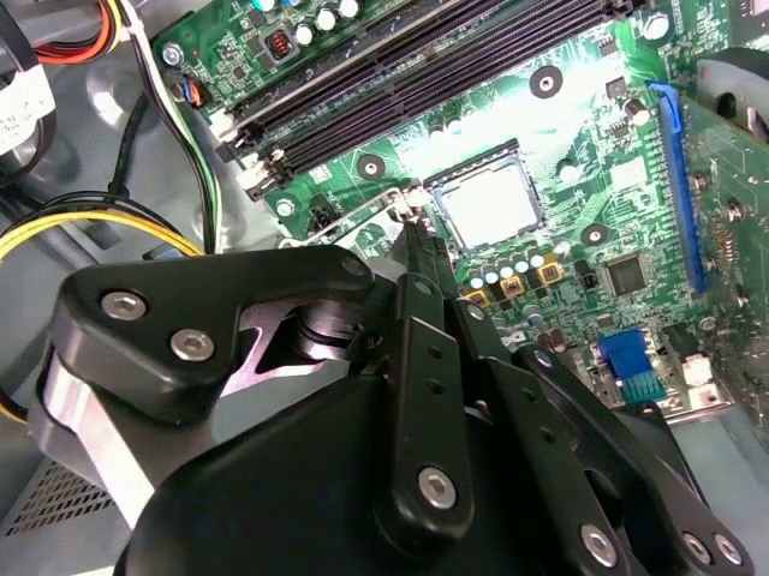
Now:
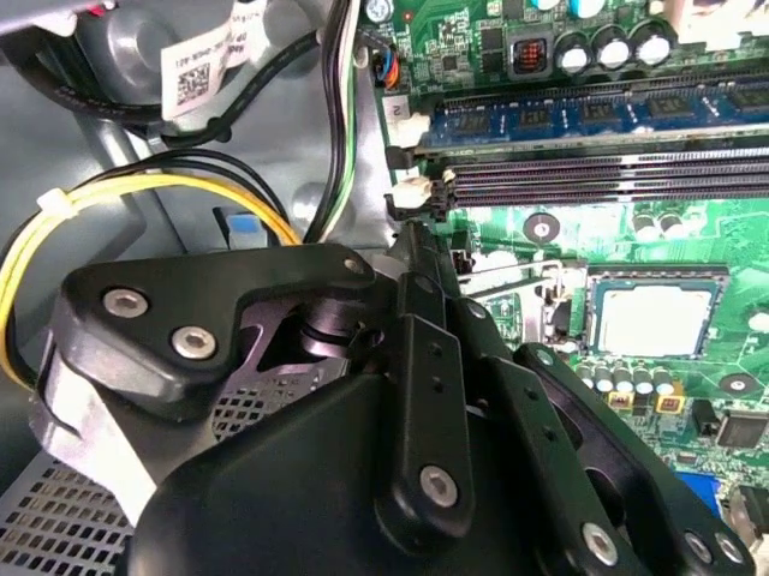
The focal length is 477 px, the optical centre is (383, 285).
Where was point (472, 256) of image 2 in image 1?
[332, 209]
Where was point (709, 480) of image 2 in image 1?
[635, 333]
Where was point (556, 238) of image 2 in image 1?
[386, 170]
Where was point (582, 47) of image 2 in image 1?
[303, 23]
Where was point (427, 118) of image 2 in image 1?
[231, 114]
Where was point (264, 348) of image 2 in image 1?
on the gripper
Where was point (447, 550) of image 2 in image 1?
on the gripper
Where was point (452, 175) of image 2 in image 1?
[281, 153]
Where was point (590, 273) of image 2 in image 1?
[425, 187]
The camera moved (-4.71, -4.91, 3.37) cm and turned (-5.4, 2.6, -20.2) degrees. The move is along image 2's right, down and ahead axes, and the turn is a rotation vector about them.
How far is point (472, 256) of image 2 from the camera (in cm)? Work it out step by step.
Match in image 1: (332, 209)
Lens distortion: small
Corrected for the turn = (332, 209) rotated by (5.4, -2.6, 20.2) degrees = (347, 145)
Disparity in x = 347 - 472 = -125 px
Pixels from centre = 347 - 383 = -36 px
Depth = (focal length * move right - pixels from centre * move ahead) / disparity = (477 * (-4.71) - (-36) * 3.37) / (-125) = (-2246.67 - (-121.32)) / (-125) = -2125.35 / (-125) = 17.0 cm
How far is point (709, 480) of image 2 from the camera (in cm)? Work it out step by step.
Match in image 1: (635, 333)
Lens distortion: small
Corrected for the turn = (635, 333) rotated by (5.4, -2.6, 20.2) degrees = (582, 366)
Disparity in x = 582 - 709 = -127 px
Pixels from centre = 582 - 383 = 199 px
Depth = (focal length * move right - pixels from centre * move ahead) / disparity = (477 * (-4.71) - 199 * 3.37) / (-127) = (-2246.67 - 670.63) / (-127) = -2917.3 / (-127) = 23.0 cm
